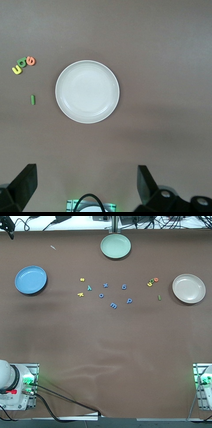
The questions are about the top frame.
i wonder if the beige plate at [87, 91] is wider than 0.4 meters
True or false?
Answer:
false
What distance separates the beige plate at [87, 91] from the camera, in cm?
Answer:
roughly 55.0 centimeters
